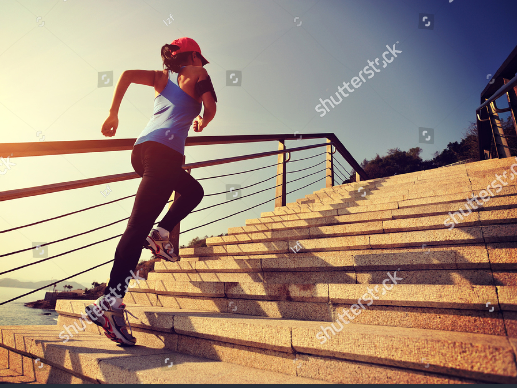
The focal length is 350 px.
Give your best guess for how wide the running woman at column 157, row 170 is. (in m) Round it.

0.6

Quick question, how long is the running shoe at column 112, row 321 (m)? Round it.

0.3

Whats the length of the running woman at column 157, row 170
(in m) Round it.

1.5

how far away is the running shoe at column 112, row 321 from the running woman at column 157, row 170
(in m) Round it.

0.7

